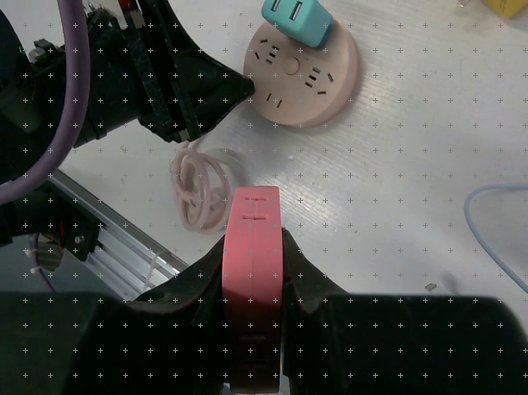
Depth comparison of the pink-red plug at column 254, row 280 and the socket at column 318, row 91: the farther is the socket.
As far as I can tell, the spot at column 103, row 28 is 200 millimetres from the camera.
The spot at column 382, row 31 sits 273 millimetres from the camera.
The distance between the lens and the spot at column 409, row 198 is 276 millimetres.
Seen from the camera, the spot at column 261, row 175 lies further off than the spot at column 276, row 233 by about 234 millimetres.
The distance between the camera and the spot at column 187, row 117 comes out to 238 millimetres.
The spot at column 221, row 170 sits 350 millimetres from the camera.
